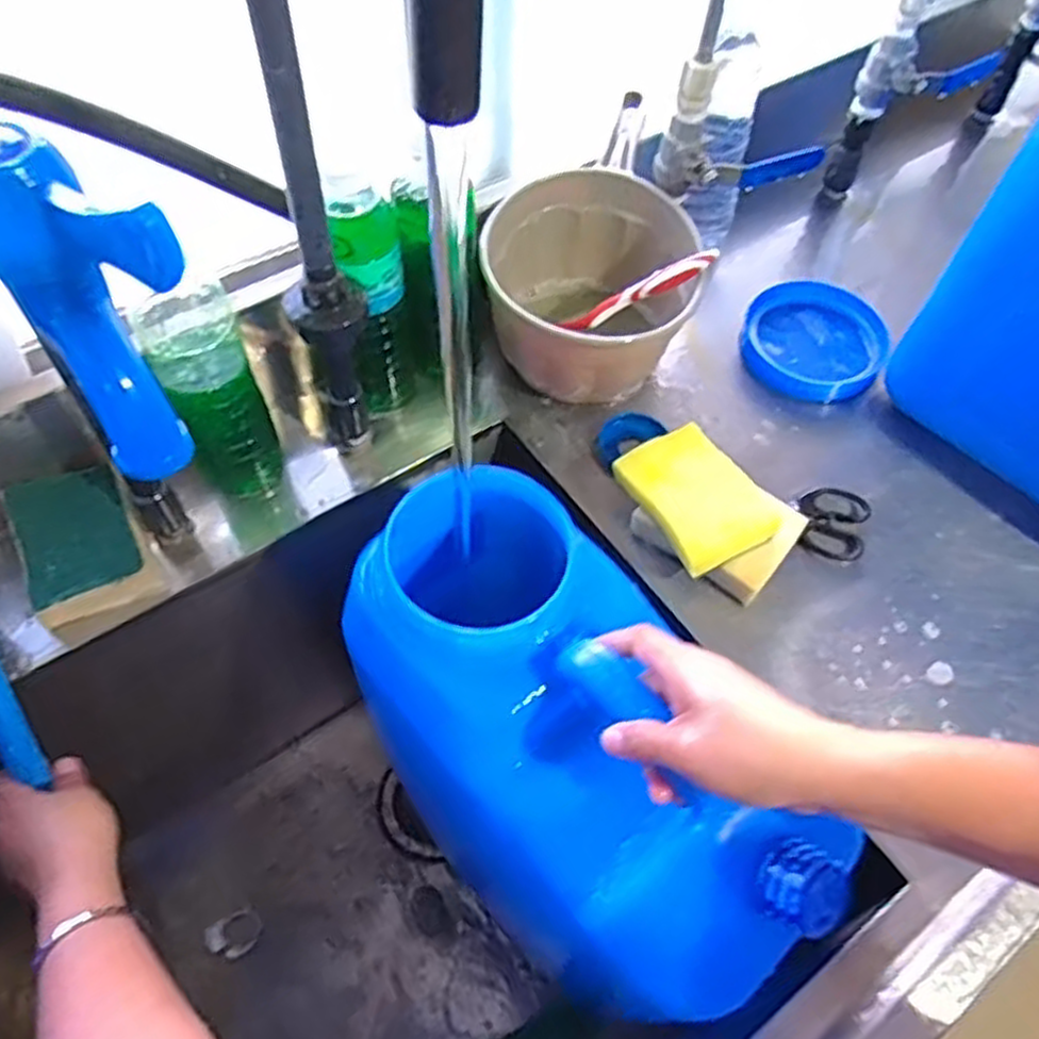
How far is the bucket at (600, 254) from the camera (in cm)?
65.1
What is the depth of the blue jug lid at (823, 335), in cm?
69.2
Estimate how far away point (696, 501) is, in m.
0.558
